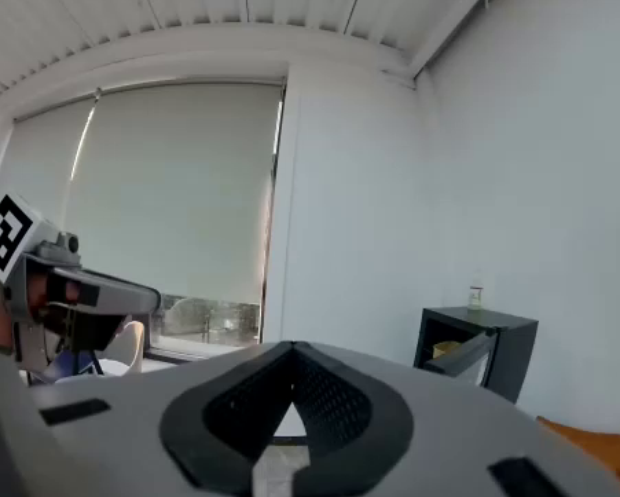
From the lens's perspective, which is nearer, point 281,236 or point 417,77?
point 281,236

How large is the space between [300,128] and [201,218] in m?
0.82

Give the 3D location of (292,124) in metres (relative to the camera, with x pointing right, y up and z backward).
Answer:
(-0.102, 0.754, -1.147)

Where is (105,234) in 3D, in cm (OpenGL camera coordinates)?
(-141.0, 9.0, -106.1)

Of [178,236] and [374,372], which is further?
[178,236]

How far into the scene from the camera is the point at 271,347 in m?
0.10

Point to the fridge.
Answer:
[481,344]

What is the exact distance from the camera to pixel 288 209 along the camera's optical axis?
3.654 ft

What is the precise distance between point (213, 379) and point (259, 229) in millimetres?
1209

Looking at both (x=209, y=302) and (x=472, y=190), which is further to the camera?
(x=209, y=302)

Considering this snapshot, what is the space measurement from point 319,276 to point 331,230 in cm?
26.2

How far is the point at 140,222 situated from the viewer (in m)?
1.11

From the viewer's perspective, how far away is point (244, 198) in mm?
1226

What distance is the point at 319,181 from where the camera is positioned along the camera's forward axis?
1.16 meters

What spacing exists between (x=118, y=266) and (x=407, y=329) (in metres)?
1.94

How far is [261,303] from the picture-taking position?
3.844ft

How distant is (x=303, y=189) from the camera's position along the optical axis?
3.742 feet

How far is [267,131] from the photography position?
4.185 feet
